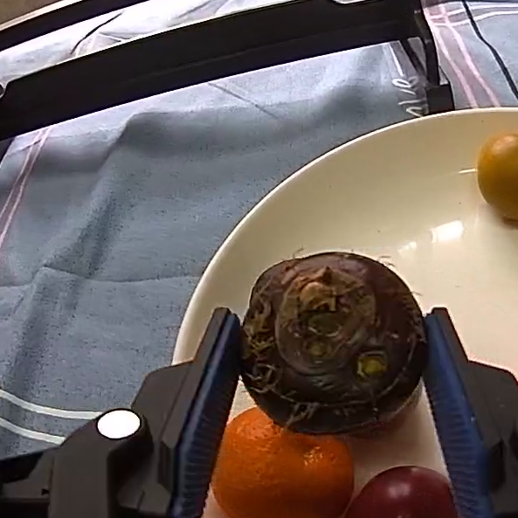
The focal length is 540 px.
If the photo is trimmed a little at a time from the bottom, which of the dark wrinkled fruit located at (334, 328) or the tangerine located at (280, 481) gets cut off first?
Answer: the tangerine
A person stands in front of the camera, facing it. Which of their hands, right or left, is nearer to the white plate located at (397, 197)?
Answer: left
